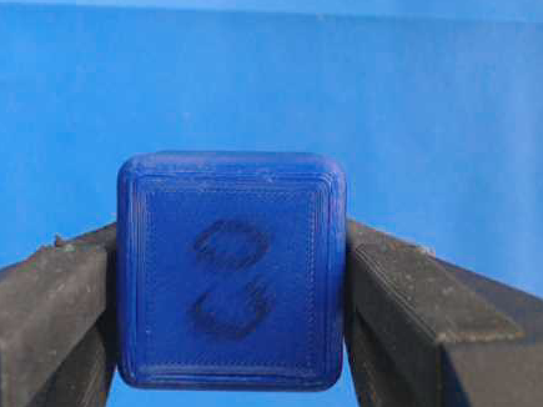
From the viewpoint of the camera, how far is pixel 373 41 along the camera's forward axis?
33.6cm

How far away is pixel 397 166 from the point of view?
1.103 feet

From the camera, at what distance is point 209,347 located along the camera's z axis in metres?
0.132

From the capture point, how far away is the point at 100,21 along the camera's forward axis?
1.078 feet

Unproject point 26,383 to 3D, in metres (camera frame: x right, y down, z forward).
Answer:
(-0.030, 0.022, 0.097)

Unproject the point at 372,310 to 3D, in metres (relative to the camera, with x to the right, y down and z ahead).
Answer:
(0.016, 0.017, 0.127)

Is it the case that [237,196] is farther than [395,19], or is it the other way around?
[395,19]

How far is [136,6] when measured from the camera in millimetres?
330

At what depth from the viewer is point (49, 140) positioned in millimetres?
326

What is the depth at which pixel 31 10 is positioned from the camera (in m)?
0.326

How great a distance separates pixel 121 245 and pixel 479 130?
0.238 m

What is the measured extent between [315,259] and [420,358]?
0.108 ft

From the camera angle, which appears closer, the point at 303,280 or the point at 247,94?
the point at 303,280

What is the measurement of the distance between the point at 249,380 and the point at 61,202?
21.3 cm

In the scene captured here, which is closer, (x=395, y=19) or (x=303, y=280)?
(x=303, y=280)

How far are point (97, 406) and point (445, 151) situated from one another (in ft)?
0.773

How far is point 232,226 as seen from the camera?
132mm

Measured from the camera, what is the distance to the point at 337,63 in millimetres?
335

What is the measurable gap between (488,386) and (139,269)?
0.063m

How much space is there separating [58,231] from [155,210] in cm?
20.8

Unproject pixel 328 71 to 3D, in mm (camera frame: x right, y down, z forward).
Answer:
(24, -55, 335)
